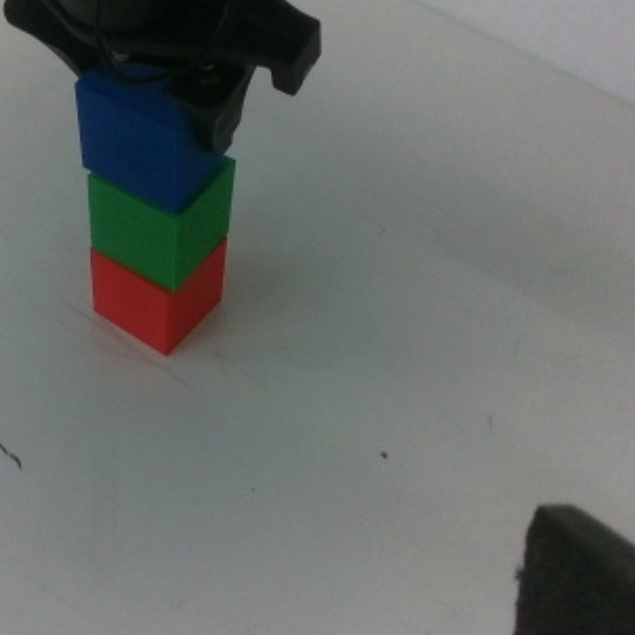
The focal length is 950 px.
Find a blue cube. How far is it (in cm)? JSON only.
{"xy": [141, 152], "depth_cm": 38.9}
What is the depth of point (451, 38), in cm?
70.2
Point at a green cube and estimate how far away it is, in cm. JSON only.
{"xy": [156, 240], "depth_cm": 43.1}
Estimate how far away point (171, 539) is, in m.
0.436
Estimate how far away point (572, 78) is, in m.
0.679
